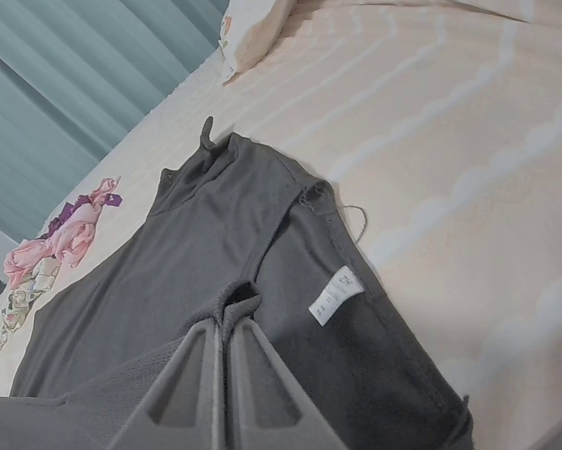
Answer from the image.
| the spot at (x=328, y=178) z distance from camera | 21.2 cm |
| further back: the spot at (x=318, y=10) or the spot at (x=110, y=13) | the spot at (x=110, y=13) |
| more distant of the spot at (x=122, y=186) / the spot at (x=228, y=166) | the spot at (x=122, y=186) |
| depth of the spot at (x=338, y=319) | 14.4 cm |
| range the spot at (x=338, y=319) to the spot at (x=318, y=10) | 56.7 cm |
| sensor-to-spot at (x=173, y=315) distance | 21.5 cm |
